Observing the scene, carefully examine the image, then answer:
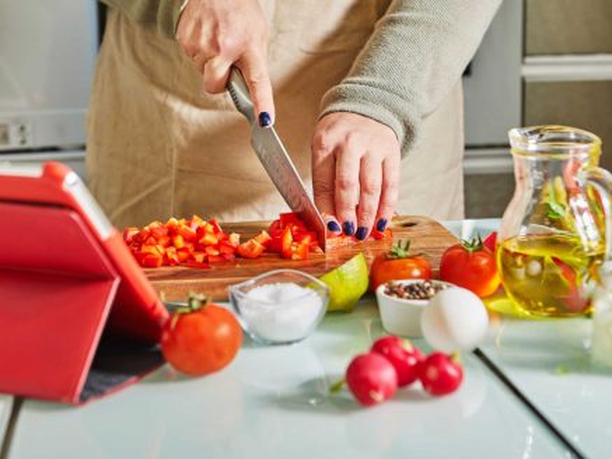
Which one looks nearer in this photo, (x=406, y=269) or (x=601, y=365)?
(x=601, y=365)

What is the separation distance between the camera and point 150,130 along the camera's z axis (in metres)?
2.01

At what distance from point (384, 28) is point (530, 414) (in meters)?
0.93

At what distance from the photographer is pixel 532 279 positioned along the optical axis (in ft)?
3.95

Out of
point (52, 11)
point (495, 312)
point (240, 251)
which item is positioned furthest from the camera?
point (52, 11)

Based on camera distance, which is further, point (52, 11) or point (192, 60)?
point (52, 11)

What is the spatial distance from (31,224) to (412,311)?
42 cm

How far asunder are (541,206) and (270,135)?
45 centimetres

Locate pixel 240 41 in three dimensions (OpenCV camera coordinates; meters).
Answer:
(-0.10, -0.28, 1.60)

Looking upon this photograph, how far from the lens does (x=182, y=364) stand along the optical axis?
1044mm

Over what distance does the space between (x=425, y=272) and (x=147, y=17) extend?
84 centimetres

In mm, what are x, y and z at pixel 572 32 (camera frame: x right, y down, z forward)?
(682, -504, 2765)

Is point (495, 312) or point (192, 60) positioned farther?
point (192, 60)

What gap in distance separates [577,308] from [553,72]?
1689 millimetres

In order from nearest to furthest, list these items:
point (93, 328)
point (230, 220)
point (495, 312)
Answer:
point (93, 328), point (495, 312), point (230, 220)

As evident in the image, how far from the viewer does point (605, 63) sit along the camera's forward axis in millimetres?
2808

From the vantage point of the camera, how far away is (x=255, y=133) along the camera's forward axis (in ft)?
5.08

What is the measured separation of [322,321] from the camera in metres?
1.25

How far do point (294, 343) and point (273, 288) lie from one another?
0.06m

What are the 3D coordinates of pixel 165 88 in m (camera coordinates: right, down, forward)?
(-0.26, -0.26, 1.97)

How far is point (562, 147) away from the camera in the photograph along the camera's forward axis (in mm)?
1180

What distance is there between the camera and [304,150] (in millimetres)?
1912

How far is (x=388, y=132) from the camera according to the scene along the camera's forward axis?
1.64 meters
